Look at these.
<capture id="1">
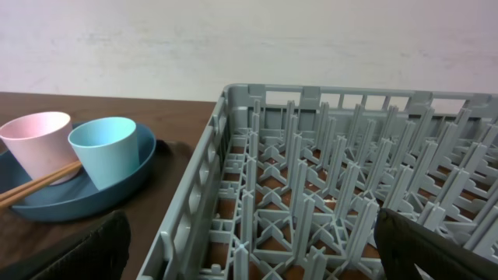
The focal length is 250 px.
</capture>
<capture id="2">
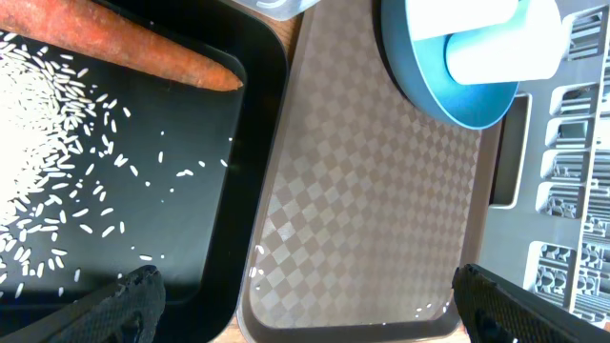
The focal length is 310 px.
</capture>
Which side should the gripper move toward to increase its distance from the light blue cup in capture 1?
Right.
